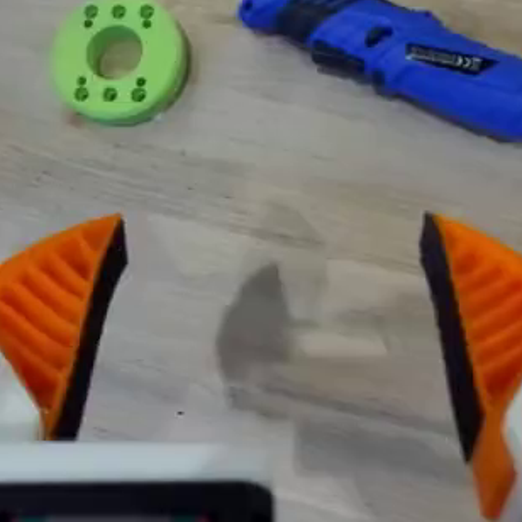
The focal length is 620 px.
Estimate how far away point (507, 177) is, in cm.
38.4
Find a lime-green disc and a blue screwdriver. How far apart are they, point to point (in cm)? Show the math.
Lime-green disc: pixel (126, 99), depth ≈ 39.7 cm
Blue screwdriver: pixel (378, 41), depth ≈ 36.7 cm
Gap across the image ≈ 15.9 cm
Depth gap = 39.7 - 36.7 = 3.0 cm
Distance = √(gap across the image² + depth gap²) = √(15.9² + 3.0²) = 16.2 cm
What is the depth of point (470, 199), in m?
0.384
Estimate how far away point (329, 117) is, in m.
0.402
